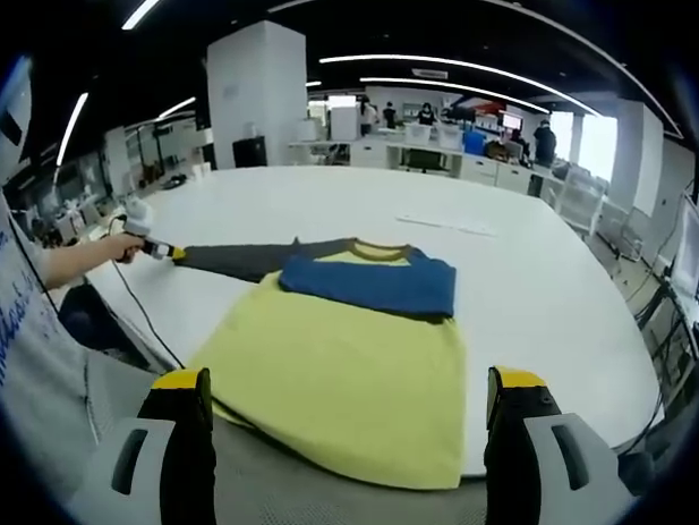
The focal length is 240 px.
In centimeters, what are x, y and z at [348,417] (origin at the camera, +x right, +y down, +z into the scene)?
(-0.1, 17.2, 22.6)

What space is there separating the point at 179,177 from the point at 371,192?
4.371ft

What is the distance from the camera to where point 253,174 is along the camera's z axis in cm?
122.1

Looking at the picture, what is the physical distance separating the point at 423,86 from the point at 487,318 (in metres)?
6.646

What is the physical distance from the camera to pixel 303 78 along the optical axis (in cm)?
270.4

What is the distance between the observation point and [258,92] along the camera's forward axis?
87.12 inches

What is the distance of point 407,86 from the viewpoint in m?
4.911

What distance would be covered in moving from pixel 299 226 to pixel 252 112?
2.698 meters

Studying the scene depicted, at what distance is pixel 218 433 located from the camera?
0.637ft

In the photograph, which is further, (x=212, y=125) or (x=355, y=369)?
(x=212, y=125)

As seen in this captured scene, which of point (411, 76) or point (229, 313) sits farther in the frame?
point (411, 76)

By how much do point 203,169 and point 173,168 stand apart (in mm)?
4499

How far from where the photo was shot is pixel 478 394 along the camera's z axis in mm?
237

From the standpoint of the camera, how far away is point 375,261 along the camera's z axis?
0.480 metres

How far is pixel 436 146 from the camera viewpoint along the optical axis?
2167 mm

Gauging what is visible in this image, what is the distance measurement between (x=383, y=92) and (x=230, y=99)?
176.13 inches

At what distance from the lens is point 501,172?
1.932 m

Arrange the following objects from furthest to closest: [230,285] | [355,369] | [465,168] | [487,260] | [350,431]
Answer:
[465,168] > [487,260] > [230,285] > [355,369] > [350,431]

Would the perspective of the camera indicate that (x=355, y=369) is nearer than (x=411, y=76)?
Yes

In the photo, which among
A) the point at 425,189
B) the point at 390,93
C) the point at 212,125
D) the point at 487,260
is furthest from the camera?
the point at 390,93

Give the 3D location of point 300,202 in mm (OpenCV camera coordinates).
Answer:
(-163, -202, 779)

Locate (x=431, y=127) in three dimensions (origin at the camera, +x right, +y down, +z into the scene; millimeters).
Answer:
(833, -1384, 2079)

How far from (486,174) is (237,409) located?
2.553 m
